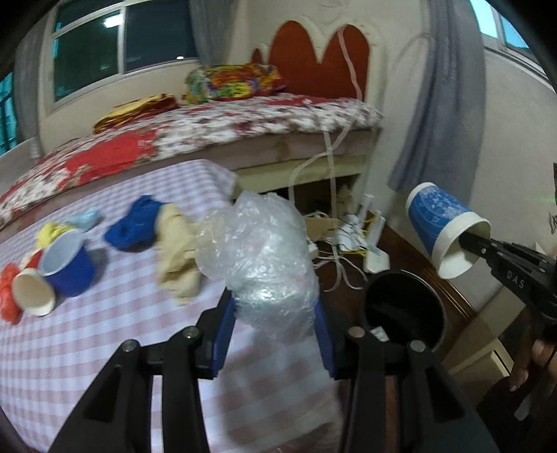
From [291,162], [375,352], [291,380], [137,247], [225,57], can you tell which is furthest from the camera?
[225,57]

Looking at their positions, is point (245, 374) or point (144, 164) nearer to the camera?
point (245, 374)

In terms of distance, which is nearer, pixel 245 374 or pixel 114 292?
pixel 245 374

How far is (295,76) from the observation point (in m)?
1.005

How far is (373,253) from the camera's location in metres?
0.778

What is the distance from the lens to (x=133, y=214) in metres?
0.230

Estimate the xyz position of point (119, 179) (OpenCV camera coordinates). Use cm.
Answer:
(-38.4, -14.5, 42.3)

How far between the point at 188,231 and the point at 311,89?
113.4 cm

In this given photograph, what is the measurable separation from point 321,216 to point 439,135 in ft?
1.882

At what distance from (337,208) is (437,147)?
524 mm

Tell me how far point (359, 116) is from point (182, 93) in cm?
172.0

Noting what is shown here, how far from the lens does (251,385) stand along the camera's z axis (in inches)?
5.07

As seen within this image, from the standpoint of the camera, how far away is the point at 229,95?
106.5 cm

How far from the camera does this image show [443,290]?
0.643 metres

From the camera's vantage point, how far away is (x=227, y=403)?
11.7cm

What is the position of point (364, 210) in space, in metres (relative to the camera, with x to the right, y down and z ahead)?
(0.446, -0.129, 0.962)

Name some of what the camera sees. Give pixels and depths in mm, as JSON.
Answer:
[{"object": "red heart-shaped headboard", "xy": [313, 59], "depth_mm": 828}]

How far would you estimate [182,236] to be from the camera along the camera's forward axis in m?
0.191
